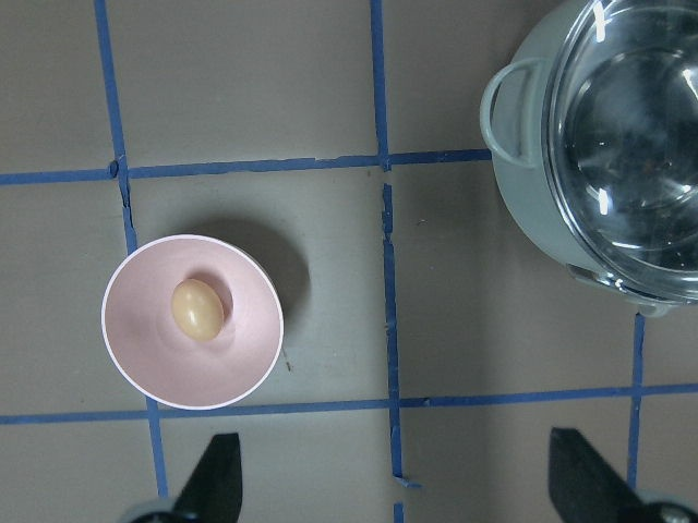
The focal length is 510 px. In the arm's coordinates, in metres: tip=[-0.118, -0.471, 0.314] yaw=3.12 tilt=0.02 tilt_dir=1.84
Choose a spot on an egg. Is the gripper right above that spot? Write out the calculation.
Egg: at (197, 311)
Going straight down, the gripper lands at: (365, 279)
Gap right in the image ≈ -0.149 m
Gap up in the image ≈ -0.020 m
Image right, in the arm's axes = (cos(yaw), sin(yaw)) = (cos(3.12), sin(3.12)) = (-1.000, 0.022)
Image up, in the arm's axes = (-sin(yaw), cos(yaw)) = (-0.022, -1.000)
Move = gap right · image right + gap up · image up = -0.149 · (-1.000, 0.022) + (-0.020) · (-0.022, -1.000) = (0.149, 0.017) m
Goal = tip + move = (-0.118, -0.471) + (0.149, 0.017) = (0.031, -0.454) m
Length of the move = √(0.149² + 0.017²) = 0.150 m
Lined up (within 0.02 m)? 0.150 ≥ 0.02, so no
